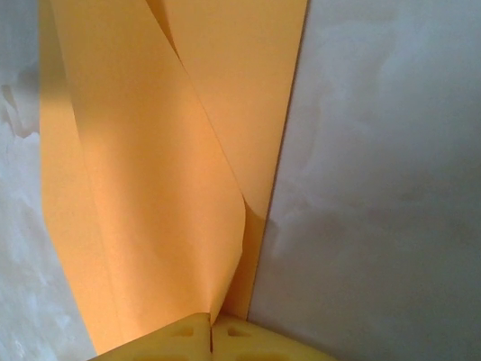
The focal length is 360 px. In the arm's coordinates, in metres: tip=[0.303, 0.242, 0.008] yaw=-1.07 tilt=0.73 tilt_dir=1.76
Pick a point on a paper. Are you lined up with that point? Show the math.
Paper: at (155, 158)
Where the gripper would land if it went straight down: (213, 330)
Offset right in the image: about -0.014 m
Offset up in the image: about 0.045 m
Image right, in the arm's axes = (cos(yaw), sin(yaw)) = (cos(-1.07), sin(-1.07)) = (0.480, -0.877)
Image up, in the arm's axes = (-sin(yaw), cos(yaw)) = (0.877, 0.480)
Move = offset right * image right + offset up * image up = -0.014 * (0.480, -0.877) + 0.045 * (0.877, 0.480) = (0.033, 0.034) m
Target = tip + move = (0.303, 0.242) + (0.033, 0.034) = (0.336, 0.276) m
Length of the move = sqrt(0.033^2 + 0.034^2) = 0.047 m
Lined up (within 0.02 m)? 0.047 >= 0.02, so no
